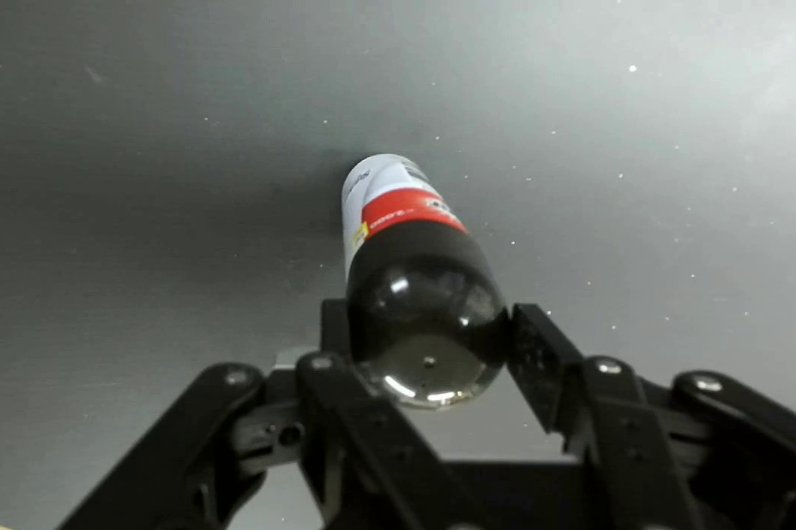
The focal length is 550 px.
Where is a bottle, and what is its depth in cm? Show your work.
Pixel: (428, 313)
Endpoints: (347, 284), (491, 277)
Apparent size = √((491 - 347)² + (284 - 277)²) = 144 px
True size ≈ 4.5 cm
Depth = focal length · true size / apparent size = 550 · 4.5 / 144 = 17.2 cm
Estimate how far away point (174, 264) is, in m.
0.349
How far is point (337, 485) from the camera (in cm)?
10.3
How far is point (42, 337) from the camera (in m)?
0.370
